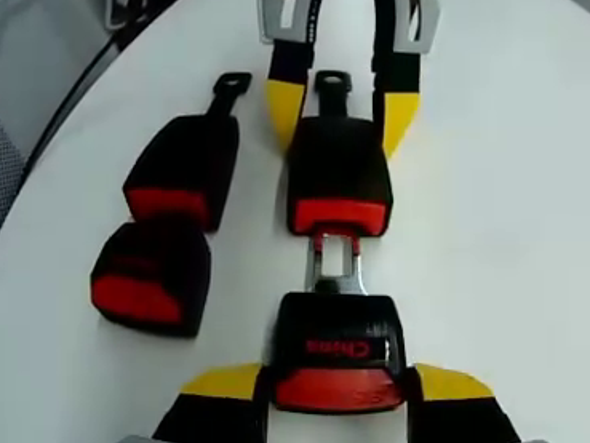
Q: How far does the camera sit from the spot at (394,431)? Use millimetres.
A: 121 mm.
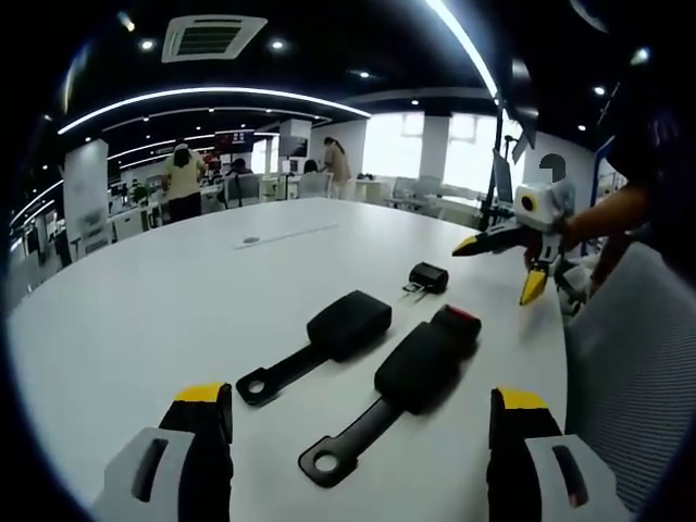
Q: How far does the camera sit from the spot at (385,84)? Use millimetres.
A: 3186 mm.
